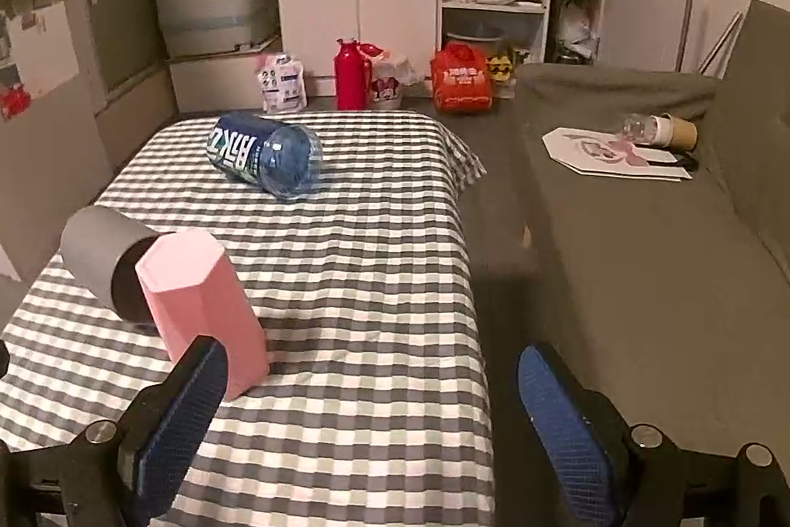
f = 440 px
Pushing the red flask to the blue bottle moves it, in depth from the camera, closer
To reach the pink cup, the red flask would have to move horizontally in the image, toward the left.
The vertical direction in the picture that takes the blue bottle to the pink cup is down.
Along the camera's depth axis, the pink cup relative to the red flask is closer.
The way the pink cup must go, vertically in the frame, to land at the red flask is up.
